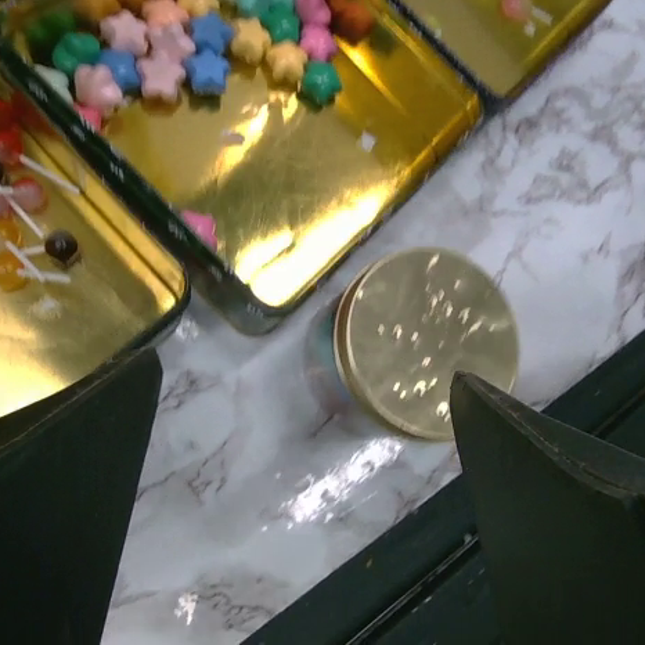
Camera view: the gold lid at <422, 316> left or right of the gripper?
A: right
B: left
A
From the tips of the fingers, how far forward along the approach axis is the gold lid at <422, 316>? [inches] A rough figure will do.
3 inches
